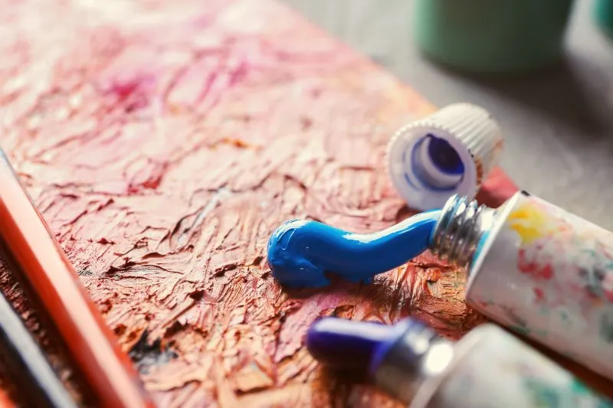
pixel 125,170 behind the metal tube neck located at 460,230 (depth): 3.2 centimeters
distance camera to the blue paint squeeze located at 345,249: 13.5 centimeters
the paint tube cap located at 444,155 observed depth: 15.4 centimeters
